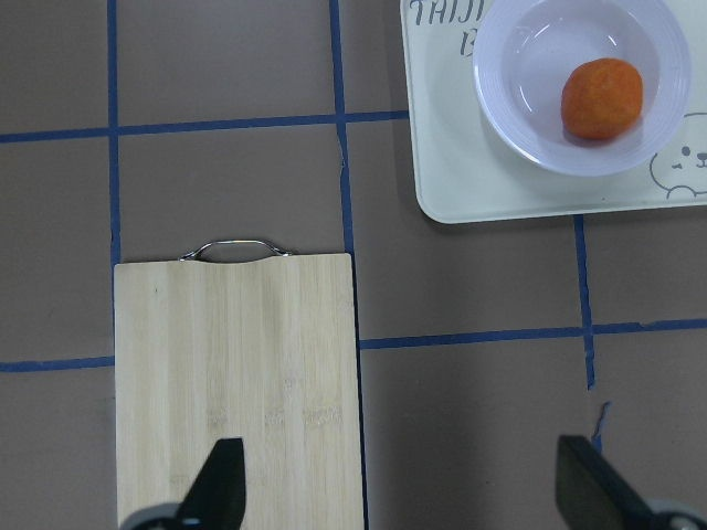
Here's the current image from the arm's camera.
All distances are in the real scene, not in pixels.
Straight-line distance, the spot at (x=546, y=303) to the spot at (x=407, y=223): 16.4 cm.
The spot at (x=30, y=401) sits 52.2 cm from the camera.
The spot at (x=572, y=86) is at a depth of 49.3 cm.
